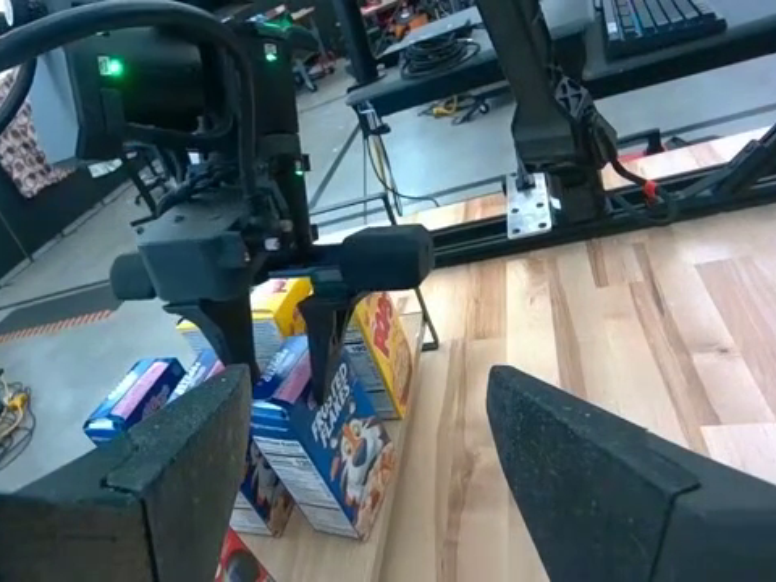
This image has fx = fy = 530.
Report the blue cereal box at column 262, row 510's offset above or below the gripper's aim line in the end effector's frame. Report lengths in centimetres.
21 centimetres down relative to the gripper axis.

What's the lateral misalignment of the yellow cereal box at column 277, row 296 relative to the jaws, in centimetres?
5 centimetres left or so.

Find the distance between the blue cereal box at column 262, row 510 and the camera. Report lengths in centimetres.
It's about 36 centimetres away.

How much farther forward along the gripper's axis is the yellow cereal box at column 277, row 296 than the fingertips, in centimetres?
29 centimetres from the fingertips.

